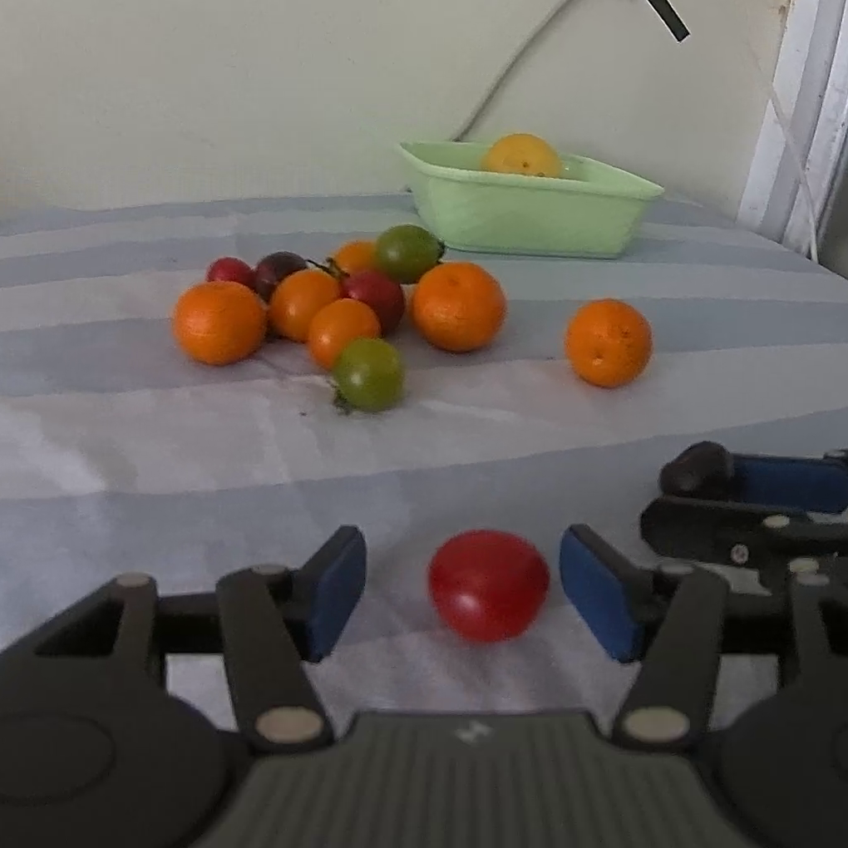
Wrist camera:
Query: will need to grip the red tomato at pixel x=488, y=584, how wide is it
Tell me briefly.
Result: Probably around 1.2 in.
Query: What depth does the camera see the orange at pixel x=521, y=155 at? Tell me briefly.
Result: I'd say 18.0 in.
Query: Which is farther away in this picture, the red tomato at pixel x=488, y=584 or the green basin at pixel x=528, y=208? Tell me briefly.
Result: the green basin
